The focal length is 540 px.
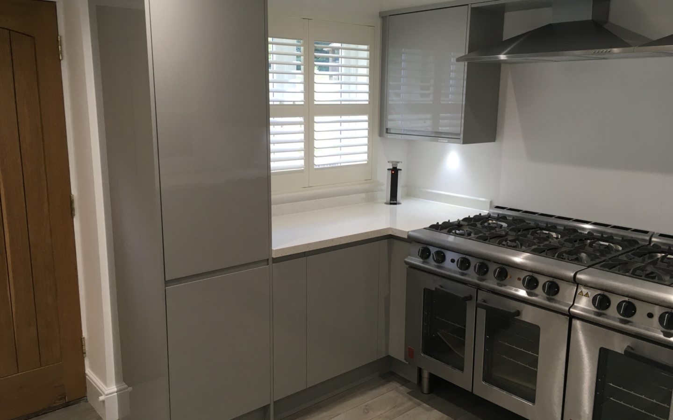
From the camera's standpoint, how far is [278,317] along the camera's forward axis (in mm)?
2783

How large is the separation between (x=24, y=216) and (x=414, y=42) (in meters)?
2.49

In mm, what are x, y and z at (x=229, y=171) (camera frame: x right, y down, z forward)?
(-488, -178, 2451)

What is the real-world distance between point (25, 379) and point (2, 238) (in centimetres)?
80

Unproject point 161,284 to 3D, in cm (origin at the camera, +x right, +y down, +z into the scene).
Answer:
(-76, 33, 234)

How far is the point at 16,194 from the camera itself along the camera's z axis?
2.77m

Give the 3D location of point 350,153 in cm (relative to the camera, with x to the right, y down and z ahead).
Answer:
(10, -39, 368)

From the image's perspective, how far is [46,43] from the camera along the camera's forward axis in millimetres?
2744

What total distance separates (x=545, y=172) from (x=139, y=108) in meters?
2.30

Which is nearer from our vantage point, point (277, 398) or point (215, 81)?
point (215, 81)

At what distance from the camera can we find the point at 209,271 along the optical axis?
2.47 metres

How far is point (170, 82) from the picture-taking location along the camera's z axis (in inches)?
87.1

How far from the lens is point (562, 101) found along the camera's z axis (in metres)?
3.07

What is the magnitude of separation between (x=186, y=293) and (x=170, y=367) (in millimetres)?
342

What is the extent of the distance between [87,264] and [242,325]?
101 cm

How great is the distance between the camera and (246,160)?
250 cm

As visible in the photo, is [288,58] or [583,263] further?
[288,58]

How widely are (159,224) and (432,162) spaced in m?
2.16

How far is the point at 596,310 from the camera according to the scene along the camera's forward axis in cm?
227

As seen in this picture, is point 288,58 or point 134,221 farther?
point 288,58

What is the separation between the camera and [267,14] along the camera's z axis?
8.11 ft
